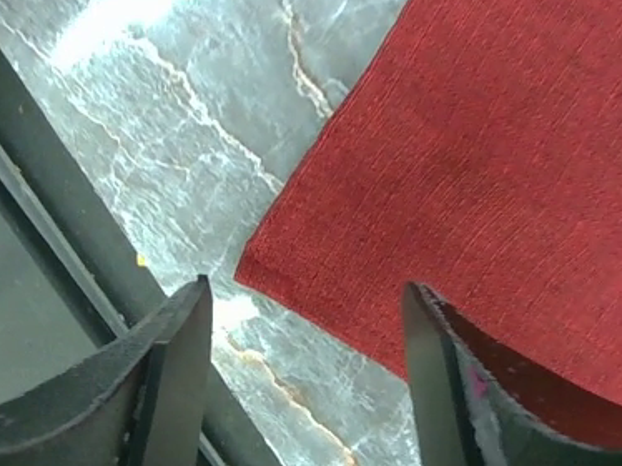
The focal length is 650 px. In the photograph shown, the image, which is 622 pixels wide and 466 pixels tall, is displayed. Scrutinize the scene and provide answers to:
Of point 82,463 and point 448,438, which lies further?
point 448,438

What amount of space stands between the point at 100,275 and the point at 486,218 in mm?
108

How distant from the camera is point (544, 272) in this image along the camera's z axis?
0.603ft

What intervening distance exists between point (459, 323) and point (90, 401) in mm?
64

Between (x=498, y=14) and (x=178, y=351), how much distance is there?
0.117 m

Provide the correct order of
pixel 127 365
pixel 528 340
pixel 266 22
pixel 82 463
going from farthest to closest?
pixel 528 340, pixel 266 22, pixel 127 365, pixel 82 463

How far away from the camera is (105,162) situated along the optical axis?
0.568 feet

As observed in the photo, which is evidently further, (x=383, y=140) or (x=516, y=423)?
(x=383, y=140)

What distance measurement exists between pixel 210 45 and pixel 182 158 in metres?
0.031

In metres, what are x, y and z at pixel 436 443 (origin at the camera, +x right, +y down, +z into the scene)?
(0.021, 0.035, 0.110)

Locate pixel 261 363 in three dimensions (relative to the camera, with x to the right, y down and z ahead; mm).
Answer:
(-14, 38, 190)

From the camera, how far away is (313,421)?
195 mm

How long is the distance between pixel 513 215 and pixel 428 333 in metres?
0.074

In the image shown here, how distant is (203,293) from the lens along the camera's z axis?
13.9cm

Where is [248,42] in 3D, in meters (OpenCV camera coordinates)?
(-0.016, -0.049, 0.165)

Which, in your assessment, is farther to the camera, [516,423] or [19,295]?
[19,295]

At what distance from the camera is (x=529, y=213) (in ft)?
0.583

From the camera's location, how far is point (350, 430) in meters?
0.196

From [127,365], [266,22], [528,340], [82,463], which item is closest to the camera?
[82,463]

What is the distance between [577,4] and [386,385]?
0.117 meters

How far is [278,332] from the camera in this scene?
187 mm

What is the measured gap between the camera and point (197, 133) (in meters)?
0.171

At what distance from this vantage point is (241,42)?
165 mm
